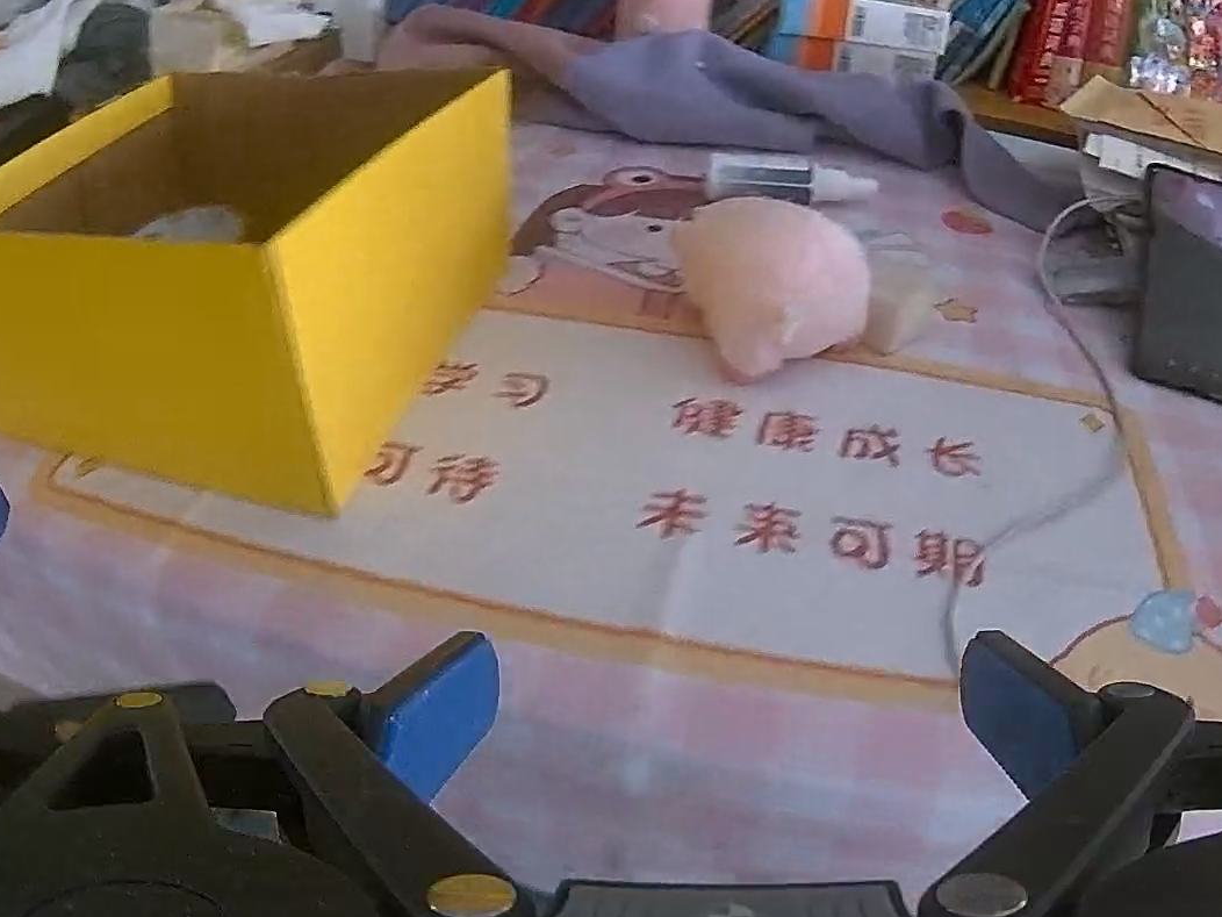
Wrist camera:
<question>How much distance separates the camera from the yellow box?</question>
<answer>25.5 cm</answer>
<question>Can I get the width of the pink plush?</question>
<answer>8.5 cm</answer>
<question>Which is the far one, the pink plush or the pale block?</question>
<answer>the pale block</answer>
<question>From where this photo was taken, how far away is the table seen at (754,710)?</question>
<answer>26.6 cm</answer>
